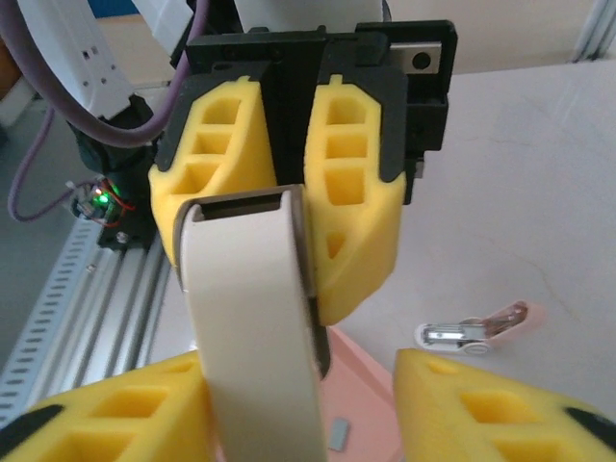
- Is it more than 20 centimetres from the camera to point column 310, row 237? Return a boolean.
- False
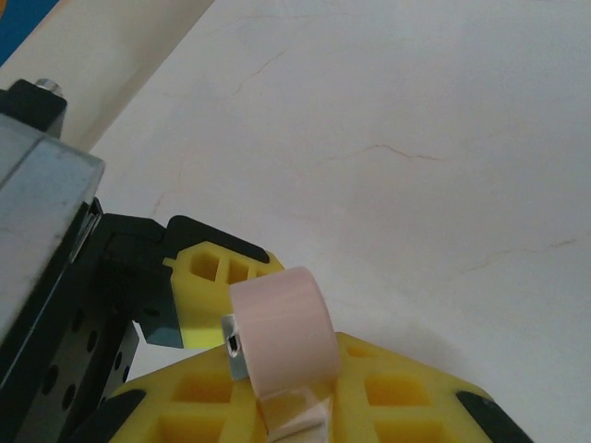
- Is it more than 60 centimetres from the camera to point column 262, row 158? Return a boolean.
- False
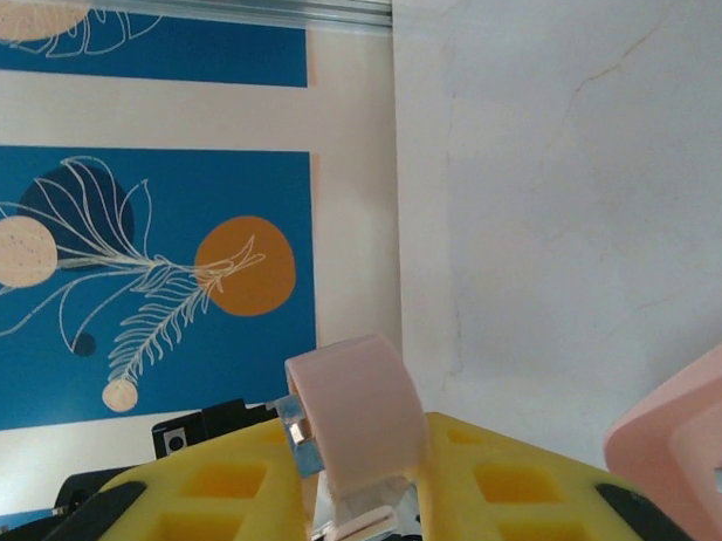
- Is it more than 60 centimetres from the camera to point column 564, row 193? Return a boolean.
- False
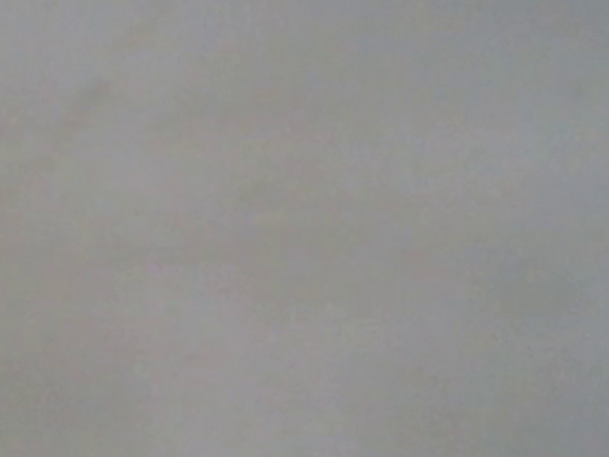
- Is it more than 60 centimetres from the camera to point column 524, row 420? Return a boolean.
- False
